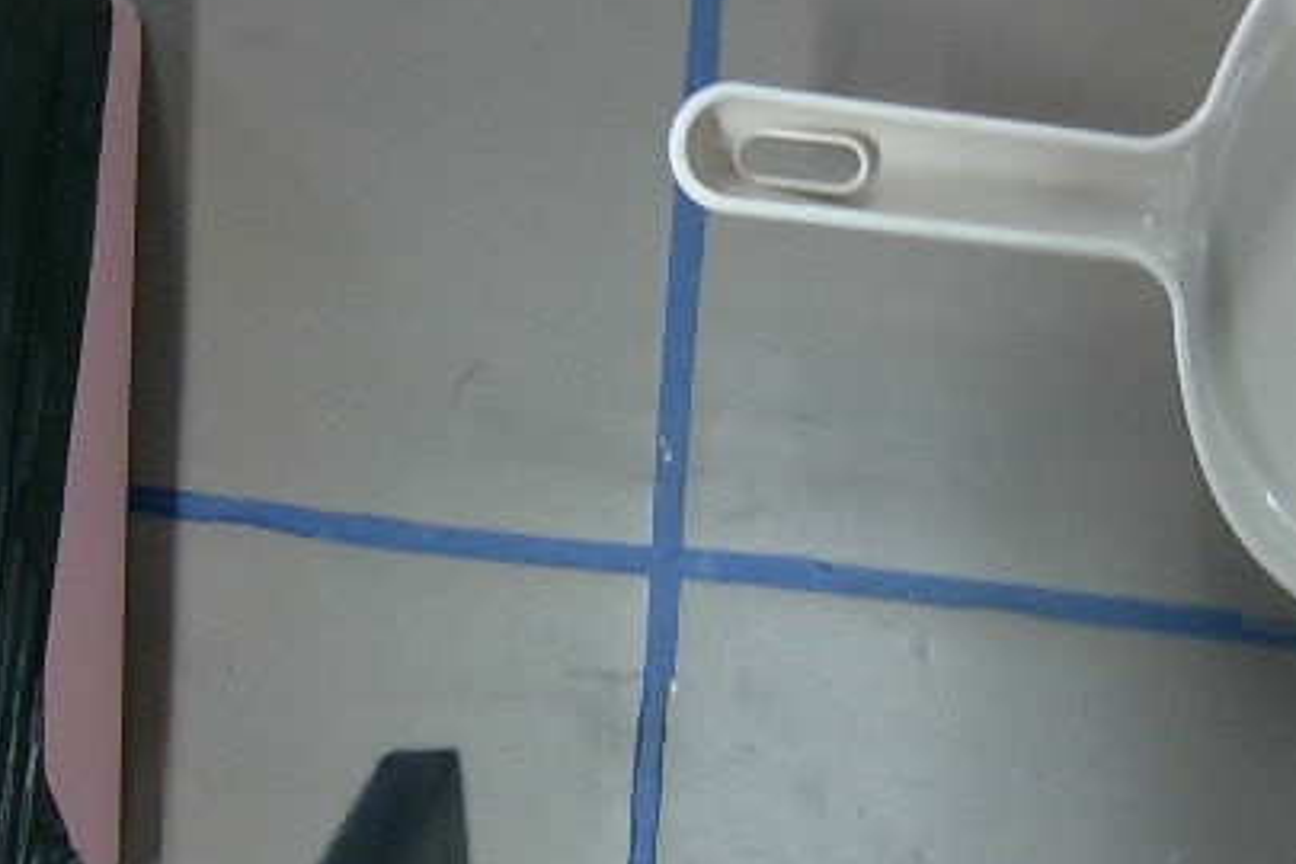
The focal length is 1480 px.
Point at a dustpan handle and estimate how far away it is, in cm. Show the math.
Location: (776, 155)
Edges: (671, 147), (1187, 204)
Span in the image = √((1187 − 671)² + (204 − 147)²) = 519 px
True span ≈ 15.1 cm
Depth = focal length × true span / span in the image = 1480 × 15.1 / 519 = 43.1 cm
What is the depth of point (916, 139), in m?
0.432
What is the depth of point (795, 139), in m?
0.436
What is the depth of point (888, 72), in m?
0.433
